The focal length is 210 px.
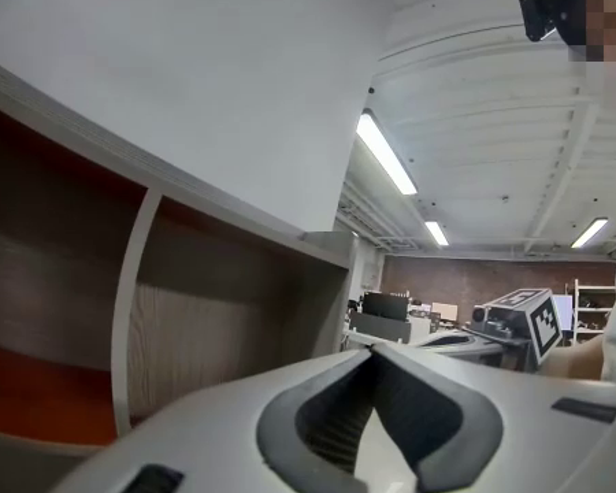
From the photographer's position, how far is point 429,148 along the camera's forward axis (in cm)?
180.7

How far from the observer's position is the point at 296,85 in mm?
381

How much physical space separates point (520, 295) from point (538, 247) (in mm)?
4990

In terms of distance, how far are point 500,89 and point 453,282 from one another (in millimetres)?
3972

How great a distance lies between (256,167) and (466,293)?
189.83 inches

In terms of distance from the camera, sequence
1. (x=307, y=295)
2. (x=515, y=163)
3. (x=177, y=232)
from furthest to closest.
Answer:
(x=515, y=163) > (x=307, y=295) > (x=177, y=232)

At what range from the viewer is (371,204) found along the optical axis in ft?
10.167

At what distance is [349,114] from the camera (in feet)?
1.680

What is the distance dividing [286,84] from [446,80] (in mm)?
1555

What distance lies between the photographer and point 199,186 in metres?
0.262

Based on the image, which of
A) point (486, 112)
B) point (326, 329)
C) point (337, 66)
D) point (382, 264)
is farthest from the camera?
point (382, 264)

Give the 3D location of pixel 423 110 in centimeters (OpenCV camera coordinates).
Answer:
(94.1, -120.9, 141.2)

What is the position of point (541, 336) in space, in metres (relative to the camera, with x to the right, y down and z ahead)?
(0.236, 0.097, 0.118)

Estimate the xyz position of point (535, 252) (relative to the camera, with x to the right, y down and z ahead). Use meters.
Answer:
(4.622, 0.118, 2.651)

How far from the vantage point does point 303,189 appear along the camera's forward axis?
0.416m

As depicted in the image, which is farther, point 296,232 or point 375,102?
point 375,102

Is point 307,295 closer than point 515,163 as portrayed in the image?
Yes

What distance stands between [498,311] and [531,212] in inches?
140.14

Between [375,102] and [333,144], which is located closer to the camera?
[333,144]

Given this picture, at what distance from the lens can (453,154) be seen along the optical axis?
172.9 cm

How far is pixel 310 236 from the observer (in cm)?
38.0

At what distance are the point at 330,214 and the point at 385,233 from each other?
3954 millimetres

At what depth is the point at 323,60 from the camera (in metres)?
0.426
